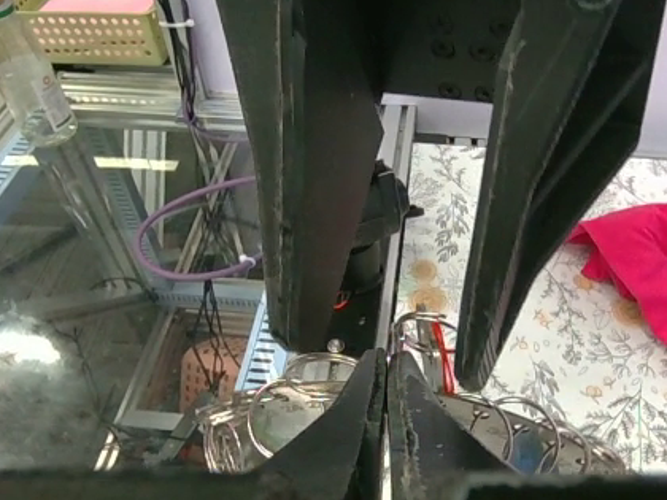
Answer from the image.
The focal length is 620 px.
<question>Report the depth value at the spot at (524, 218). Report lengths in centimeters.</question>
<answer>11.3 cm</answer>
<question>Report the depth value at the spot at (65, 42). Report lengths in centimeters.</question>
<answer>92.6 cm</answer>
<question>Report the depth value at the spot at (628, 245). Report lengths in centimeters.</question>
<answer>56.0 cm</answer>
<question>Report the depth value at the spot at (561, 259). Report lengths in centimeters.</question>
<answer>63.5 cm</answer>
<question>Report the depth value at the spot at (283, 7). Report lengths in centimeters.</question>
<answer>11.9 cm</answer>
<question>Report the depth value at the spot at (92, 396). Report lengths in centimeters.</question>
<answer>56.3 cm</answer>
